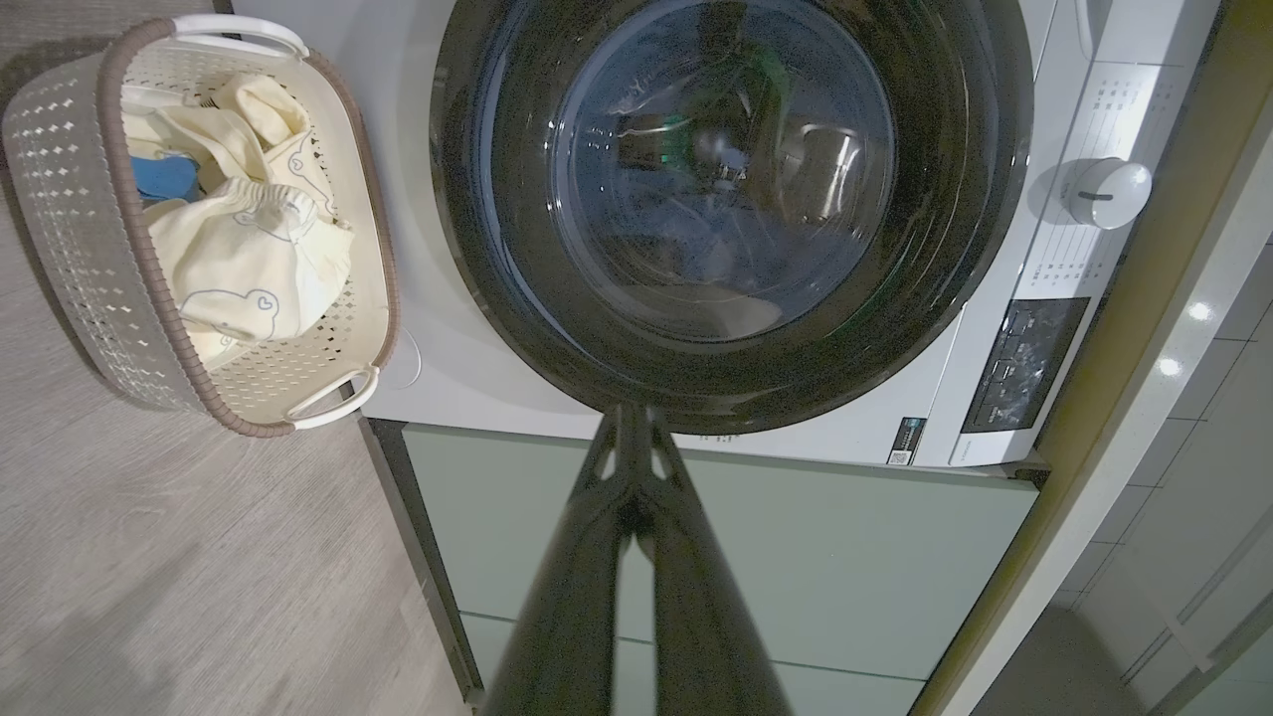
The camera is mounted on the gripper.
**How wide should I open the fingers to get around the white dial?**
Around 6.3 centimeters

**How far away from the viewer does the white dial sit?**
Around 36.5 centimeters

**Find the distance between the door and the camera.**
Around 46.1 centimeters

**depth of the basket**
Around 30.3 centimeters

